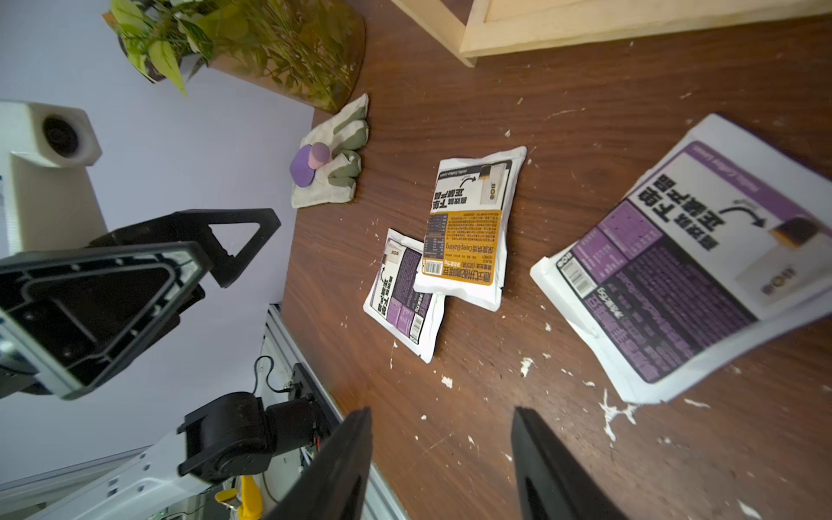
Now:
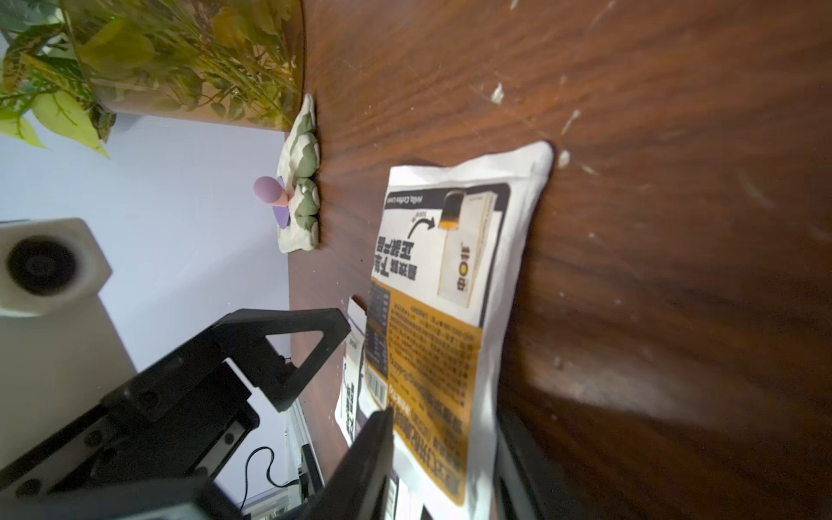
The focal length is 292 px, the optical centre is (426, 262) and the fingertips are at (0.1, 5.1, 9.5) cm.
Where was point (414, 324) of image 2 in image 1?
[465, 221]
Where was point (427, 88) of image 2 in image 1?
[472, 120]
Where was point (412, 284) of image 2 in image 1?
[464, 205]
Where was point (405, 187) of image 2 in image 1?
[453, 168]
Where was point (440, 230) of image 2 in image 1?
[480, 180]
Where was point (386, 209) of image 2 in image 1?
[440, 179]
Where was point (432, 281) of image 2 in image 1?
[476, 200]
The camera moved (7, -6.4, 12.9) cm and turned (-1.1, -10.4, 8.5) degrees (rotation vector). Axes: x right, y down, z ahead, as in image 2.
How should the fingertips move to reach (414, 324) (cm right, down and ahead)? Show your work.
Same point in image 1: (465, 221)
Lens distortion: small, but non-square pixels can throw off triangulation
Depth ≈ 10.5 cm
Right of the camera = (x − centre x) × depth ÷ focal length = (414 − 426) × 10.5 ÷ 292 = -0.4 cm
Down from the camera = (y − centre y) × depth ÷ focal length = (324 − 262) × 10.5 ÷ 292 = 2.2 cm
From the fingertips = (right, down, depth) − fingertips = (-0.4, 2.2, 10.5) − (0.1, 5.1, 9.5) = (-0.5, -2.9, 1.0) cm
Between the fingers? no
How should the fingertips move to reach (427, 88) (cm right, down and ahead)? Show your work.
Same point in image 1: (472, 120)
Lens distortion: small
Corrected for the turn = (472, 120) rotated by (1.1, 10.4, -8.5) degrees = (506, 98)
Shift in x = 506 − 427 = 79 px
Pixels from centre = 506 − 426 = 80 px
Depth = (focal length × move right − pixels from centre × move ahead) ÷ shift = (292 × 7 − 80 × 12.9) ÷ 79 = (2044 − 1032) ÷ 79 = 1012 ÷ 79 = 12.8 cm
Right of the camera ≈ 0.0 cm
Down from the camera ≈ -7.1 cm
From the fingertips = (right, down, depth) − fingertips = (0.0, -7.1, 12.8) − (0.1, 5.1, 9.5) = (-0.1, -12.2, 3.3) cm
Between the fingers? no
